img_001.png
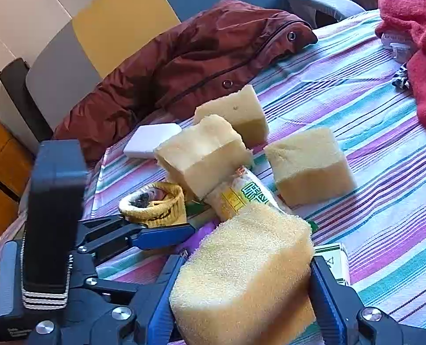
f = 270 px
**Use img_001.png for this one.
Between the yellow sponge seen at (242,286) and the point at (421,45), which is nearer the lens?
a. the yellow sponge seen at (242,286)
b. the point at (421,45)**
a.

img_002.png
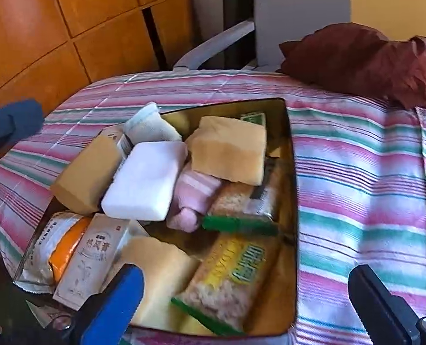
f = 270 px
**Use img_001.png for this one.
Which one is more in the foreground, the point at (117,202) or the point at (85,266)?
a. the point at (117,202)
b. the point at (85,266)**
b.

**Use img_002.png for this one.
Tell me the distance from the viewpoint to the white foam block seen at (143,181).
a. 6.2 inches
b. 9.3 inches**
b.

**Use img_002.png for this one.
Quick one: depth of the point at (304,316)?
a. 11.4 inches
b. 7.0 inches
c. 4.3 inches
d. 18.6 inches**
b.

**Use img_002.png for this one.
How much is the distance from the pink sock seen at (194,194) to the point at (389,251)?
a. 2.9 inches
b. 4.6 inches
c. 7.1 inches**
c.

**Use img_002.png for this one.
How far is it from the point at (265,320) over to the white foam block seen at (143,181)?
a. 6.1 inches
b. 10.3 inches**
a.

